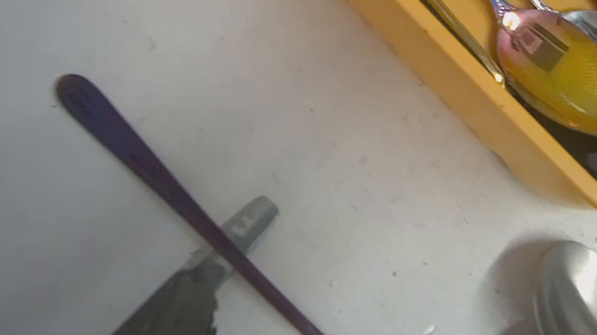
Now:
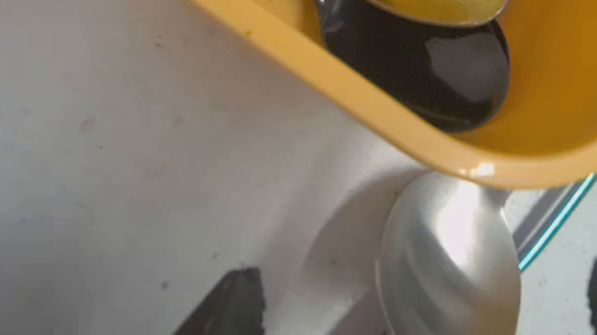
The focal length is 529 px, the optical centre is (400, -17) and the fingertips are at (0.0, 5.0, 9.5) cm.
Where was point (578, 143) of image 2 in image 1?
out of view
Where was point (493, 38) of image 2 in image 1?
out of view
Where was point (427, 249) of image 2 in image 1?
[567, 285]
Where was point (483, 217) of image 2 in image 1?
out of view
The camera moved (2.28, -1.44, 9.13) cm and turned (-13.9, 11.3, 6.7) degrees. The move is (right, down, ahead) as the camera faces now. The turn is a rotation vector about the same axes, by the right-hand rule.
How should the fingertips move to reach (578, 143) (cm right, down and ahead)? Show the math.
In image 1: out of view, so can't triangulate
Depth ≈ 10.8 cm
Right of the camera ≈ 3.6 cm
Down from the camera ≈ 3.0 cm
Offset = (right, down, depth) - fingertips = (3.6, 3.0, 10.8) - (0.0, 5.0, 9.5) = (3.6, -2.0, 1.3) cm
Would the fingertips close on that exact spot? no
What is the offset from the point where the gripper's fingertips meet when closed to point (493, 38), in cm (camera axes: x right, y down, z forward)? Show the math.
In image 1: out of view, so can't triangulate
Depth ≈ 14.5 cm
Right of the camera = (x - centre x) * depth / focal length = (493 - 400) * 14.5 / 529 = 2.5 cm
Down from the camera = (y - centre y) * depth / focal length = (38 - (-17)) * 14.5 / 529 = 1.5 cm
Offset = (right, down, depth) - fingertips = (2.5, 1.5, 14.5) - (0.0, 5.0, 9.5) = (2.5, -3.5, 5.0) cm
Would the fingertips close on that exact spot? no
